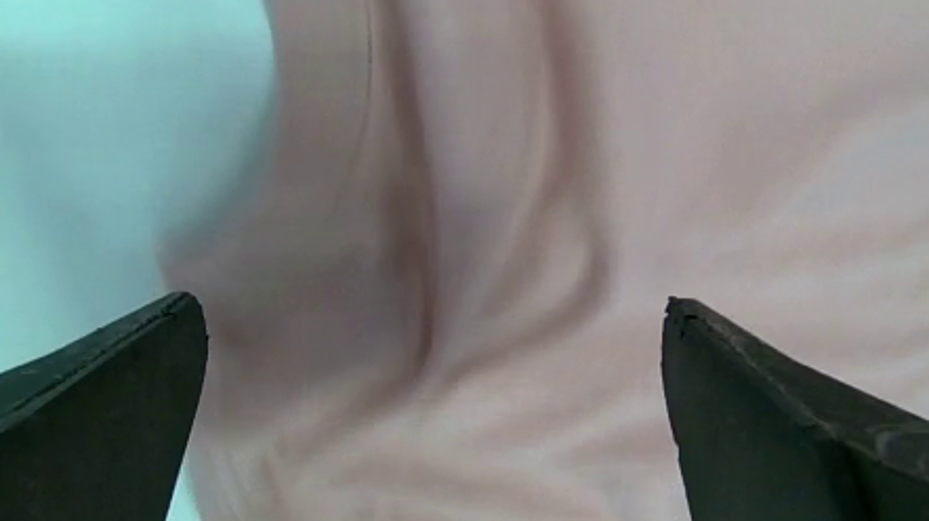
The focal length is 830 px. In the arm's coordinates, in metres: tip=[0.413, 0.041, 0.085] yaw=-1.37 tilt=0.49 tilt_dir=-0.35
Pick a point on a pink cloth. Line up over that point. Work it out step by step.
Pink cloth: pixel (749, 13)
Going straight down, the gripper lands at: (363, 159)
Offset right in the image ≈ 0.105 m
Offset up in the image ≈ 0.032 m
Image right, in the arm's axes = (cos(yaw), sin(yaw)) = (cos(-1.37), sin(-1.37)) = (0.199, -0.980)
Image up, in the arm's axes = (-sin(yaw), cos(yaw)) = (0.980, 0.199)
Move = offset right × image right + offset up × image up = 0.105 × (0.199, -0.980) + 0.032 × (0.980, 0.199) = (0.052, -0.097) m
Target = tip + move = (0.413, 0.041) + (0.052, -0.097) = (0.465, -0.056) m
Length of the move = √(0.052² + (-0.097)²) = 0.110 m
Lined up before moving (within 0.02 m)? 0.110 ≥ 0.02, so no
